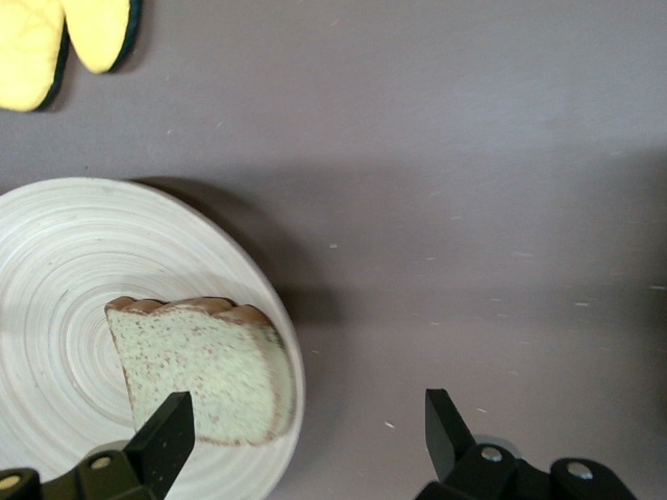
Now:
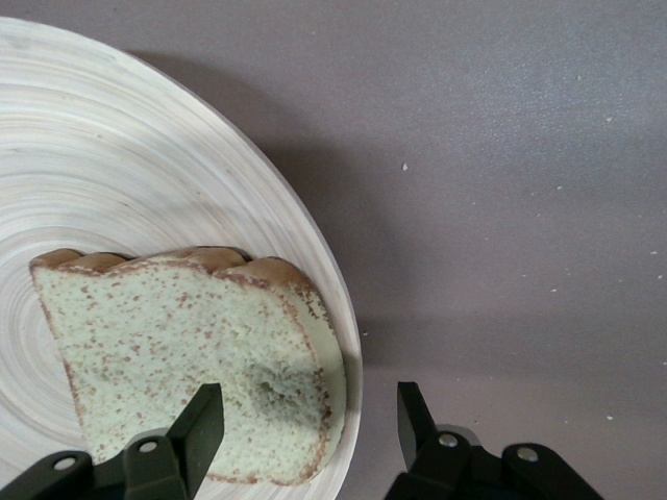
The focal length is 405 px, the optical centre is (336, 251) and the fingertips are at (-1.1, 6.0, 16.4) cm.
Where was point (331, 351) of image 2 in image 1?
[280, 361]
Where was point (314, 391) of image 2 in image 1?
[269, 385]
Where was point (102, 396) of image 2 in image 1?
[146, 390]
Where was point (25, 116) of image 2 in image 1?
[107, 222]
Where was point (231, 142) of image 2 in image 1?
[222, 241]
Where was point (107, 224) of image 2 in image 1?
[150, 282]
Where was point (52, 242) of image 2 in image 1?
[117, 292]
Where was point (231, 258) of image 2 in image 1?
[224, 305]
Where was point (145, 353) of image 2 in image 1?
[173, 362]
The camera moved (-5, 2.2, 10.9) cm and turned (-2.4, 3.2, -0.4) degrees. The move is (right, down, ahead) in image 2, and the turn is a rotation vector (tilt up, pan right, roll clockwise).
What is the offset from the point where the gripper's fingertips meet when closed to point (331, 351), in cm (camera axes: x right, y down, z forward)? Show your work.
Match in image 1: (280, 361)
Lens distortion: small
Corrected for the turn = (280, 361) rotated by (2.4, -3.2, 0.4) degrees = (257, 343)
Shift in x = 257 − 331 = -74 px
Pixels from centre = 257 − 336 = -79 px
Depth = (focal length × move right − pixels from centre × move ahead) / shift = (405 × (-5) − (-79) × 10.9) / (-74) = (-2025 − (-861.1)) / (-74) = -1163.9 / (-74) = 15.7 cm
Right of the camera = (x − centre x) × depth / focal length = (331 − 336) × 15.7 / 405 = -0.2 cm
Down from the camera = (y − centre y) × depth / focal length = (351 − 251) × 15.7 / 405 = 3.9 cm
Offset = (right, down, depth) − fingertips = (-0.2, 3.9, 15.7) − (-1.1, 6.0, 16.4) = (0.9, -2.1, -0.7) cm
Between the fingers? no
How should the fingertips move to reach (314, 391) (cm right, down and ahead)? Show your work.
Match in image 1: (269, 385)
Lens distortion: small
Corrected for the turn = (269, 385) rotated by (2.4, -3.2, 0.4) degrees = (246, 367)
Shift in x = 246 − 314 = -68 px
Pixels from centre = 246 − 336 = -90 px
Depth = (focal length × move right − pixels from centre × move ahead) / shift = (405 × (-5) − (-90) × 10.9) / (-68) = (-2025 − (-981)) / (-68) = -1044 / (-68) = 15.4 cm
Right of the camera = (x − centre x) × depth / focal length = (314 − 336) × 15.4 / 405 = -0.8 cm
Down from the camera = (y − centre y) × depth / focal length = (391 − 251) × 15.4 / 405 = 5.3 cm
Offset = (right, down, depth) − fingertips = (-0.8, 5.3, 15.4) − (-1.1, 6.0, 16.4) = (0.3, -0.7, -1.0) cm
Between the fingers? yes
